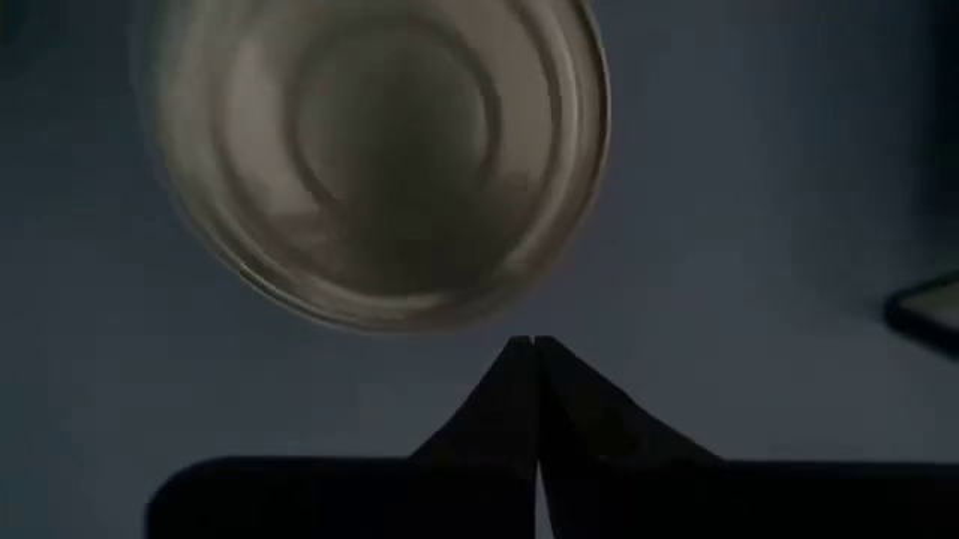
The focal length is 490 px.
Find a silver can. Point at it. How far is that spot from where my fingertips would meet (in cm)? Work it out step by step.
Where the fingertips would meet: at (531, 356), depth: about 10.9 cm
Silver can: at (378, 129), depth: about 11.9 cm
Forward = object depth - fingertip depth = 11.9 - 10.9 = 1.0 cm
Right of the fingertips: about -3.7 cm
Down from the fingertips: about -5.4 cm
Straight-line distance = sqrt(forward^2 + right^2 + down^2) = sqrt(1.0^2 + (-3.7)^2 + (-5.4)^2) = 6.6 cm
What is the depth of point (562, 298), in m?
0.148
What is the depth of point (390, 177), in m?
0.122
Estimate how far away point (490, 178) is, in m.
0.126
